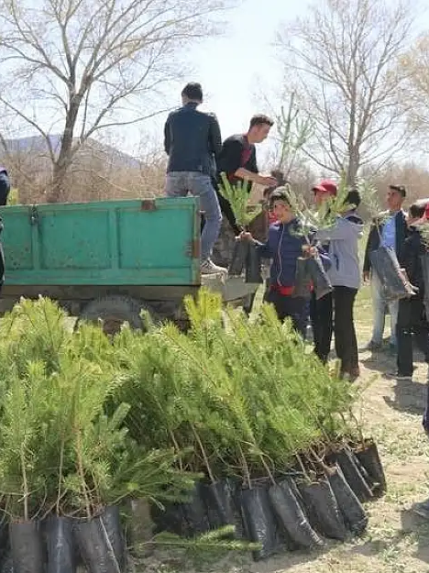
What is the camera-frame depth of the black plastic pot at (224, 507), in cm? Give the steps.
Edges: (225, 479), (237, 536)
True span across the line of sight ~ 25.5 cm
Span in the image = sqrt((237 - 225)**2 + (536 - 479)**2) = 58 px
Focal length ~ 800 px
Distance from the camera = focal length * true span / span in the image = 800 * 25.5 / 58 = 351.7 cm
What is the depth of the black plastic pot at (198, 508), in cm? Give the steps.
Edges: (196, 483), (206, 531)
True span across the line of sight ~ 21.4 cm
Span in the image = sqrt((206 - 196)**2 + (531 - 483)**2) = 49 px
Distance from the camera = focal length * true span / span in the image = 800 * 21.4 / 49 = 349.4 cm
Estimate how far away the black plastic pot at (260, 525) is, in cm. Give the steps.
Edges: (249, 484), (269, 556)
True span across the line of sight ~ 31.9 cm
Span in the image = sqrt((269 - 249)**2 + (556 - 484)**2) = 75 px
Distance from the camera = focal length * true span / span in the image = 800 * 31.9 / 75 = 340.3 cm
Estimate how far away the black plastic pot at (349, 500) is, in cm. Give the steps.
Edges: (333, 466), (362, 534)
True span across the line of sight ~ 33.6 cm
Span in the image = sqrt((362 - 333)**2 + (534 - 466)**2) = 74 px
Distance from the camera = focal length * true span / span in the image = 800 * 33.6 / 74 = 363.2 cm
